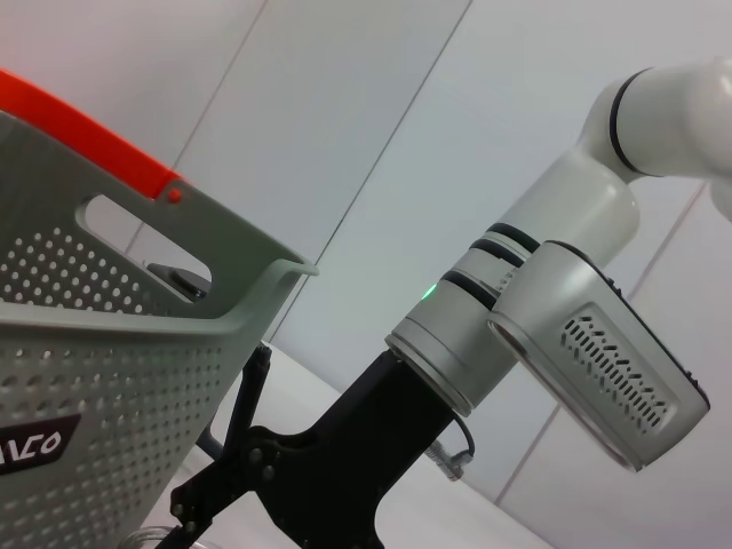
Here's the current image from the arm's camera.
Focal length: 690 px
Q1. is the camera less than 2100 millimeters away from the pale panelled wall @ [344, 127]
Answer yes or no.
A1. Yes.

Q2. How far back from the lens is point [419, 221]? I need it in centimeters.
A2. Around 97.9 centimeters.

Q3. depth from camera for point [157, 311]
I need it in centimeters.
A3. Its depth is about 43.7 centimeters.

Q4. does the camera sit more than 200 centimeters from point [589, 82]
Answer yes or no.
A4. No.

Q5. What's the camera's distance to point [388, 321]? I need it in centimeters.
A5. The depth is 97.6 centimeters.

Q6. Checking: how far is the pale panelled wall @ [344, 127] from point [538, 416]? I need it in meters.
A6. I get 0.490 meters.

